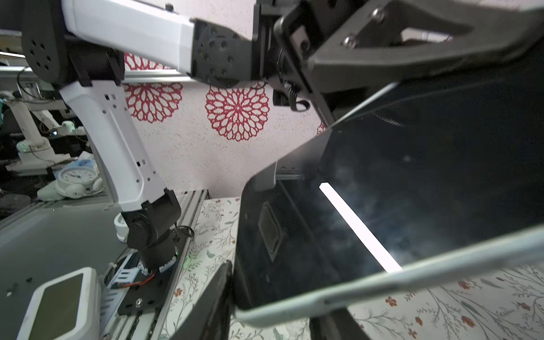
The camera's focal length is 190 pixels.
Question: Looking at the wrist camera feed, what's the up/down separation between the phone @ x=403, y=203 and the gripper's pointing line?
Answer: 5.3 centimeters up

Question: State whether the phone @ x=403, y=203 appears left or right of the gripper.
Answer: right

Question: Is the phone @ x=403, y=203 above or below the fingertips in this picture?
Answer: above

